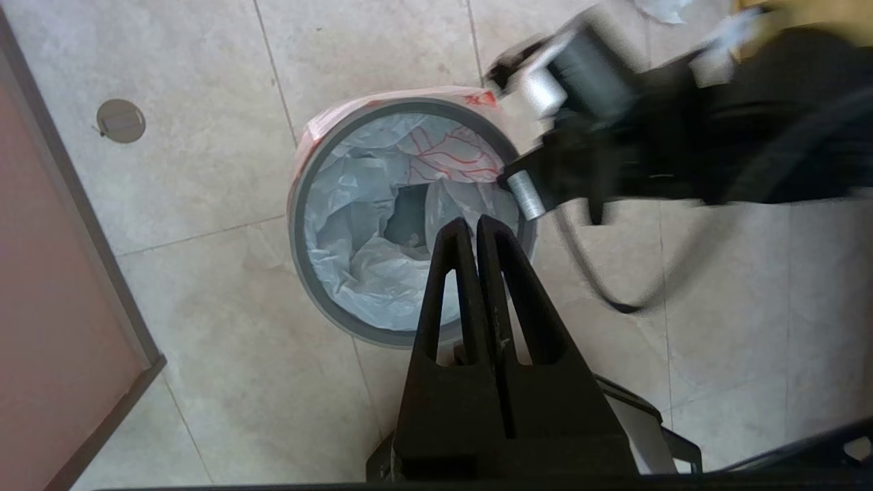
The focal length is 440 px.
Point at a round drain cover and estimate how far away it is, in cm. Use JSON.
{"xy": [121, 121], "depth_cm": 62.3}
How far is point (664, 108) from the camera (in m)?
0.239
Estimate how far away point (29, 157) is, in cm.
56.0
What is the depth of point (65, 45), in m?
0.593
